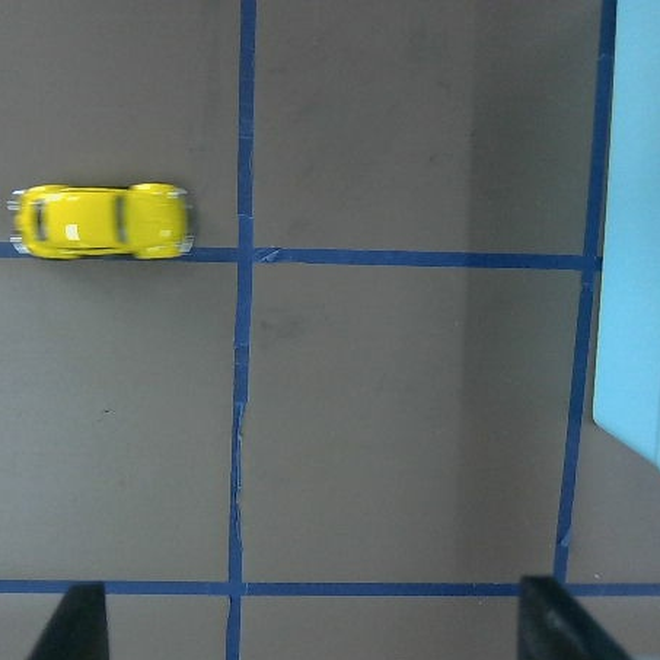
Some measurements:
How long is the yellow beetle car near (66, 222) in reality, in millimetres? about 114 millimetres
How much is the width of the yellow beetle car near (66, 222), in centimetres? about 4 centimetres
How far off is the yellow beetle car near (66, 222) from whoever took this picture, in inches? about 17 inches
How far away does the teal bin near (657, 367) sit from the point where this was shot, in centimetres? about 40 centimetres
